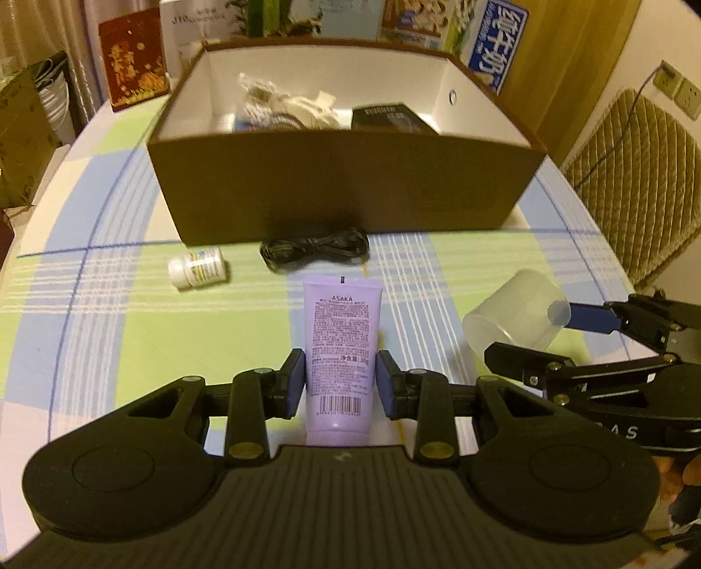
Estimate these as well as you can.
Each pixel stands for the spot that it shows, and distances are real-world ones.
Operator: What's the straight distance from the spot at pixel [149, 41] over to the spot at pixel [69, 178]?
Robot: Roughly 24.4 cm
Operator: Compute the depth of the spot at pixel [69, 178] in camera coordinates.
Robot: Roughly 31.5 cm
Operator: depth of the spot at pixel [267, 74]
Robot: Roughly 36.4 cm
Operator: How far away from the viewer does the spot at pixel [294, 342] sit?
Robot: Roughly 24.7 cm
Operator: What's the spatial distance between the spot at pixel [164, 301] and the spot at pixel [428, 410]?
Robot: Roughly 24.5 cm
